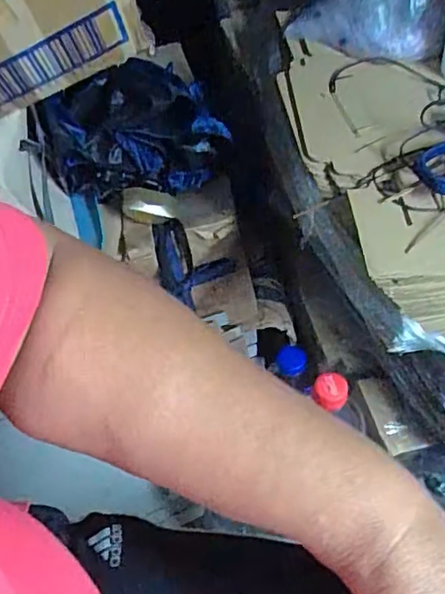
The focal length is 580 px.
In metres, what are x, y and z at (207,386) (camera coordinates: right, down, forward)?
(-0.006, 0.037, 0.241)

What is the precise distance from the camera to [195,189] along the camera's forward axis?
572 millimetres

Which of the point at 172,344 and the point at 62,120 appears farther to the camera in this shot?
the point at 62,120

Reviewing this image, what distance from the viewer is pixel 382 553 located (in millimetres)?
213

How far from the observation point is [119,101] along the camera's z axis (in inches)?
19.78

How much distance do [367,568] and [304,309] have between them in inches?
18.05

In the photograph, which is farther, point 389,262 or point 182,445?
point 389,262

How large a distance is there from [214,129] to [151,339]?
0.322 meters

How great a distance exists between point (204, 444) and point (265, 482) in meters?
0.028

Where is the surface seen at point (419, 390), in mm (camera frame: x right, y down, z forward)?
(195, 93, 581)

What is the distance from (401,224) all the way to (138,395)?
0.251m

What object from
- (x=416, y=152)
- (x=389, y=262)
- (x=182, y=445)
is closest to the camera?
(x=182, y=445)

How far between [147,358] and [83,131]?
0.316 meters

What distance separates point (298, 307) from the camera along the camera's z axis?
668 mm

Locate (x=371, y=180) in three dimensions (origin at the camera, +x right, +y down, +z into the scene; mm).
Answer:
(111, -87, 435)

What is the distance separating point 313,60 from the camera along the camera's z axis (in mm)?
517

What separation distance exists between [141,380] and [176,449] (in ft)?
0.103

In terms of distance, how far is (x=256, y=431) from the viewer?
9.16 inches

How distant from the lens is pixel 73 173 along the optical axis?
21.93 inches

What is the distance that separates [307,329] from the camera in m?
0.667

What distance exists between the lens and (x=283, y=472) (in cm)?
22.6

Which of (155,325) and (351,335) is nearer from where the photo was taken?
(155,325)

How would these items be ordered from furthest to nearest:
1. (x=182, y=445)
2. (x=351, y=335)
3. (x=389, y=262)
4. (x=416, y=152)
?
(x=351, y=335) > (x=416, y=152) > (x=389, y=262) > (x=182, y=445)
